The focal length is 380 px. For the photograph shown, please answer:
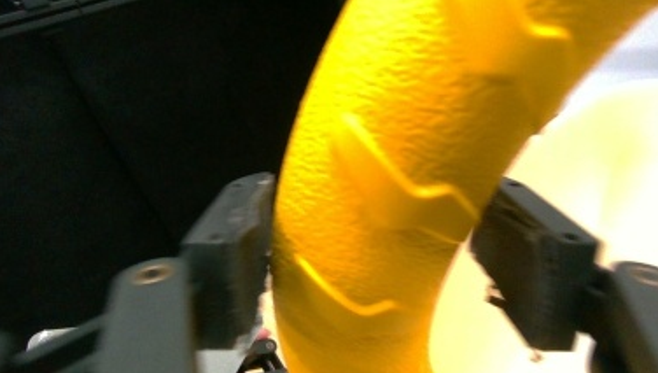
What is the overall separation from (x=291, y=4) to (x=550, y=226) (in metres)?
1.30

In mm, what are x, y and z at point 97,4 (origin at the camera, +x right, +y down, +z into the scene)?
(-519, -408, 851)

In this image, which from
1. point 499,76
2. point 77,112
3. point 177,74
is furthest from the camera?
point 177,74

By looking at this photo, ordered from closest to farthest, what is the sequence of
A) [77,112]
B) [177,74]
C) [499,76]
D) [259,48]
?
[499,76]
[77,112]
[177,74]
[259,48]

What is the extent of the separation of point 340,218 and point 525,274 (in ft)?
0.14

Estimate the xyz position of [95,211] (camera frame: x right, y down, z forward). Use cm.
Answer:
(-63.2, 6.6, 104.3)

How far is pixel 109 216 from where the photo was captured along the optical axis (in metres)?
1.07

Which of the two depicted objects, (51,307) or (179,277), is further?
(51,307)

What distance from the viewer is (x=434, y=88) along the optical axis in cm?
6.3

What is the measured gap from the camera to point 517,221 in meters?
0.09

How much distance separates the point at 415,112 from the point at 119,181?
1.16 meters

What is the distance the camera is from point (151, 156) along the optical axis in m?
1.09

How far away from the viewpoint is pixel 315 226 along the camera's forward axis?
82 millimetres

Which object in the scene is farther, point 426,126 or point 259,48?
point 259,48

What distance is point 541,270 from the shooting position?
0.08 m

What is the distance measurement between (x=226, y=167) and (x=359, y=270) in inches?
47.22

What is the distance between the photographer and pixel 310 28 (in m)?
1.29

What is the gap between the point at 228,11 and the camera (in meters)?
1.11

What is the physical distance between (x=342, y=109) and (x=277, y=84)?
1.25m

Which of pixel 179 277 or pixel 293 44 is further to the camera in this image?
pixel 293 44

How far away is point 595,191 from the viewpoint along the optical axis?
229 mm

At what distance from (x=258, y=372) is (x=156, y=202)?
1.00 meters

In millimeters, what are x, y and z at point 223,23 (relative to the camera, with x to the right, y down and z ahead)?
(-309, -477, 1109)
